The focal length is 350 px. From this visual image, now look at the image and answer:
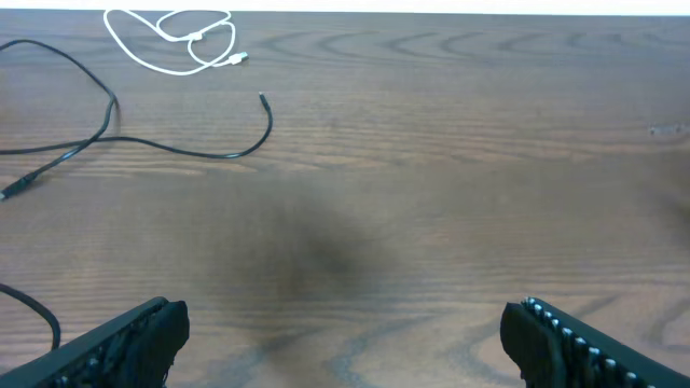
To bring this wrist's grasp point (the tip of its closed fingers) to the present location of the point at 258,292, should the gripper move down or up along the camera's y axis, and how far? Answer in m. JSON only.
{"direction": "down", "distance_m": 0.059}

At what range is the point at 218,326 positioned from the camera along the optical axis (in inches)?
12.29

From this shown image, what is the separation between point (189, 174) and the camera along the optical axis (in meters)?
0.399

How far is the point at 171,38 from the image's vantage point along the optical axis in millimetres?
530

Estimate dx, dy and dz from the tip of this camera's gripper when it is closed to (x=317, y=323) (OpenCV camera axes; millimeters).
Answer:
(-27, 85, 224)

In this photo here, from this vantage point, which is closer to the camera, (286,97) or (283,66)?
(286,97)

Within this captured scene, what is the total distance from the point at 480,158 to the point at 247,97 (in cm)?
31.8

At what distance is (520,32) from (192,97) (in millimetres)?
558

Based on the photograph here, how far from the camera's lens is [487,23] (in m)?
0.624

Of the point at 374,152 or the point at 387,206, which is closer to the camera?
the point at 387,206

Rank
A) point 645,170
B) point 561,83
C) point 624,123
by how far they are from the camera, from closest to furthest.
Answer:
1. point 645,170
2. point 624,123
3. point 561,83

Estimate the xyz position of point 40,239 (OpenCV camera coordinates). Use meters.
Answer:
(-0.305, 0.045, 0.343)

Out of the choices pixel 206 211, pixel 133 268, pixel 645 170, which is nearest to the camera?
pixel 133 268

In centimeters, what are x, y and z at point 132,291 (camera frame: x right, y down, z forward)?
(-20.0, 9.0, 32.3)

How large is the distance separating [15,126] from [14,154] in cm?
4.7

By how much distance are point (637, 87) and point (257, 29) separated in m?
0.617

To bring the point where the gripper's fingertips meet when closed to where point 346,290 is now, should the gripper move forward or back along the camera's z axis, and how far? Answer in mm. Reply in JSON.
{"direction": "forward", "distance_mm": 243}

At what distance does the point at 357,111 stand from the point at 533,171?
238 mm

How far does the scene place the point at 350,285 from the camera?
342 millimetres

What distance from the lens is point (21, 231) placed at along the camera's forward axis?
34.7 centimetres

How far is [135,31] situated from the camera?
1.769 ft

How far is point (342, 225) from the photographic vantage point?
0.377 m

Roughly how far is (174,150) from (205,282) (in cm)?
17.4

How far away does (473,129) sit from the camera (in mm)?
472

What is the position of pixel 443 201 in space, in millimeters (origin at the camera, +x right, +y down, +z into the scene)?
(111, 8, 404)

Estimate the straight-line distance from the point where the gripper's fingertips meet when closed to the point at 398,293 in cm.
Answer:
25.8

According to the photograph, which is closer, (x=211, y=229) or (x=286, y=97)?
(x=211, y=229)
